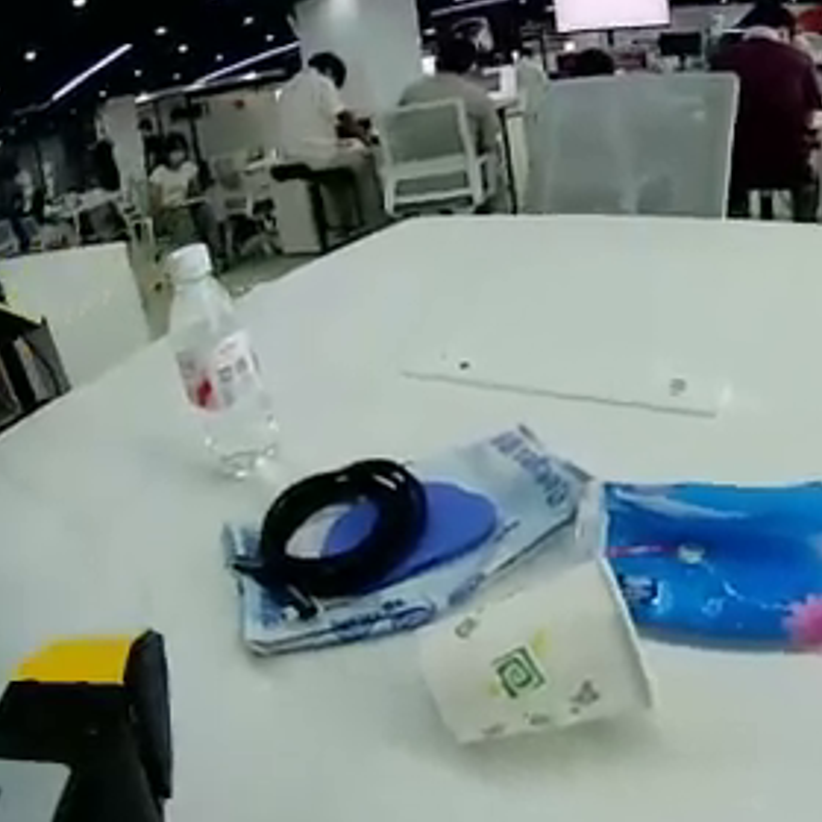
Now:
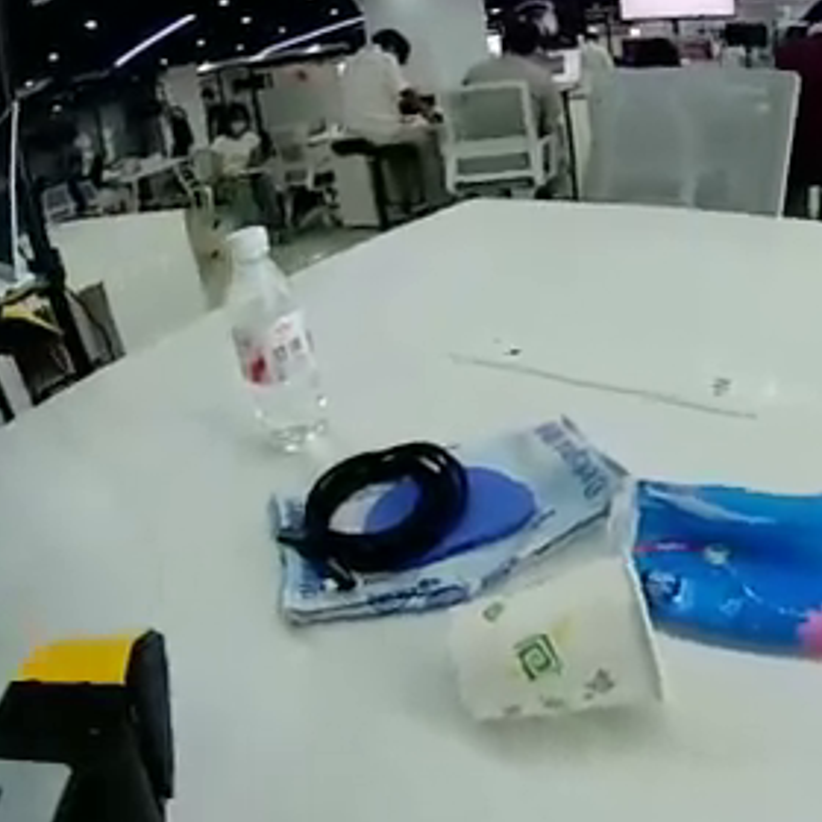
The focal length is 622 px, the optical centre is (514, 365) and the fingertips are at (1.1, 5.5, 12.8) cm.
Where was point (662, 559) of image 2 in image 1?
[634, 562]
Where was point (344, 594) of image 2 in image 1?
[306, 622]
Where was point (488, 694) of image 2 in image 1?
[468, 714]
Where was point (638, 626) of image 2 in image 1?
[622, 634]
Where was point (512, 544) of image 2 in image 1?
[476, 559]
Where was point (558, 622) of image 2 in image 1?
[534, 635]
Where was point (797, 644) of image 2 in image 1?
[783, 638]
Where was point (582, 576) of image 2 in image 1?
[556, 586]
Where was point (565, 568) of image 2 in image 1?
[535, 579]
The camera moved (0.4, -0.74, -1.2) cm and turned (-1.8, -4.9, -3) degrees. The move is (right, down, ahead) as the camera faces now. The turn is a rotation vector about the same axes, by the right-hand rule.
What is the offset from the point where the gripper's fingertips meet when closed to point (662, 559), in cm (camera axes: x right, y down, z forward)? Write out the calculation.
In image 1: (634, 562)
Lens distortion: too large to triangulate
Depth by eye ≈ 31.7 cm
Right of the camera ≈ 7.9 cm
Down from the camera ≈ 10.4 cm
From the fingertips = (right, down, depth) - fingertips = (7.9, 10.4, 31.7) - (1.1, 5.5, 12.8) = (6.8, 4.9, 18.9) cm
Would the fingertips close on that exact spot? no
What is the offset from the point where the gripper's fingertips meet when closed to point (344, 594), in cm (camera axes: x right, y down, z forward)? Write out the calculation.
In image 1: (306, 622)
Lens distortion: too large to triangulate
Depth by eye ≈ 33.8 cm
Right of the camera ≈ -10.0 cm
Down from the camera ≈ 13.5 cm
From the fingertips = (right, down, depth) - fingertips = (-10.0, 13.5, 33.8) - (1.1, 5.5, 12.8) = (-11.1, 8.0, 21.0) cm
Would the fingertips close on that exact spot? no
